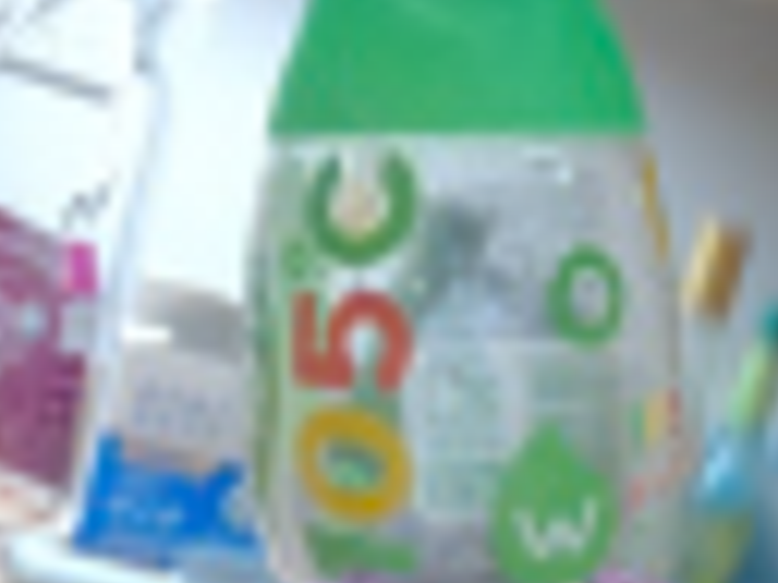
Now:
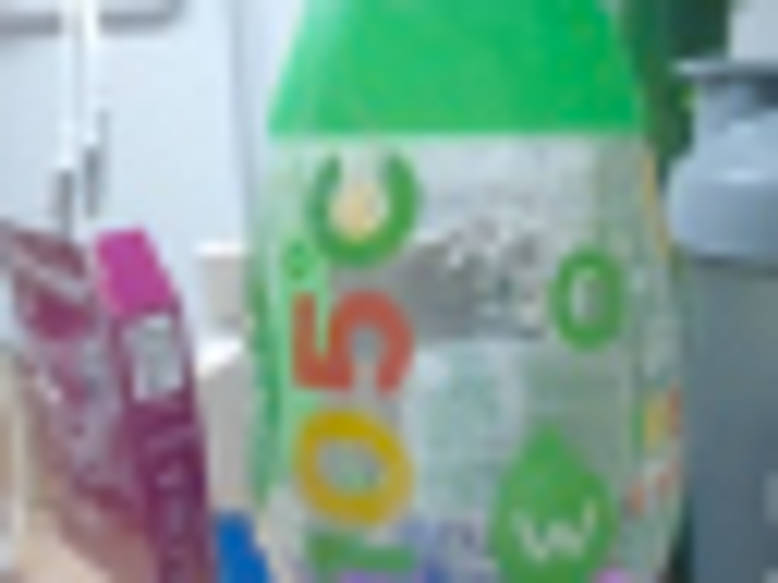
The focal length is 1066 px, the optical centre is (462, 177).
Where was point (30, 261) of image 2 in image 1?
[3, 237]
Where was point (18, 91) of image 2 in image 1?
out of view
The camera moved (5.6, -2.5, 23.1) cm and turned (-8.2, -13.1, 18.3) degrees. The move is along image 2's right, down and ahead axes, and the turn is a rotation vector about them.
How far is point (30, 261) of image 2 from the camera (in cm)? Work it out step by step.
Same point in image 1: (3, 237)
Lens distortion: too large to triangulate
Estimated depth ~ 41.2 cm
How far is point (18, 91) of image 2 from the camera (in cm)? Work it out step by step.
Same point in image 1: out of view, so can't triangulate
Estimated depth ~ 61.5 cm
